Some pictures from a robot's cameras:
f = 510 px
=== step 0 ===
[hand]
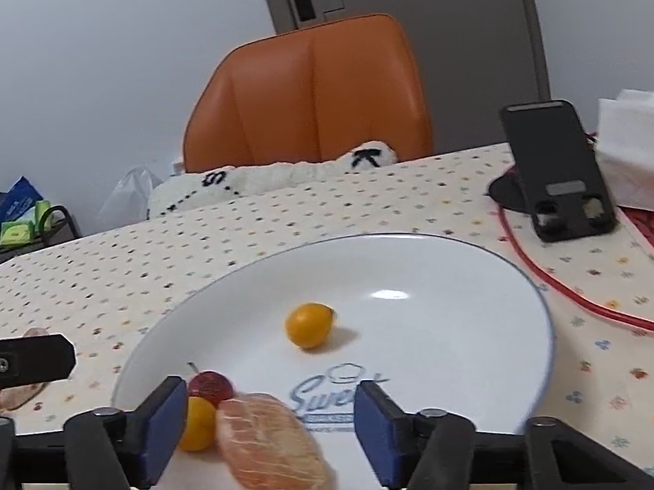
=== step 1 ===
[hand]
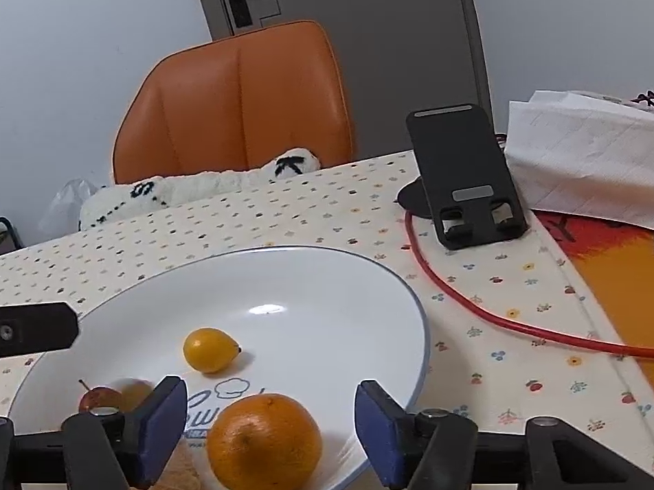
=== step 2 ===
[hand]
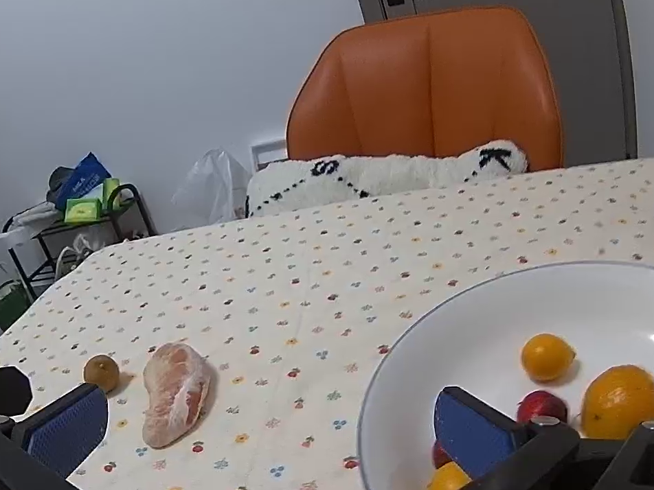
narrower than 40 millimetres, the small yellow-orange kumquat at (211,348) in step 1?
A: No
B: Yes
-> B
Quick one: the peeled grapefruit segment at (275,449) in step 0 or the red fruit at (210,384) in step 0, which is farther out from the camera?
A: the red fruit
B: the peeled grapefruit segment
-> A
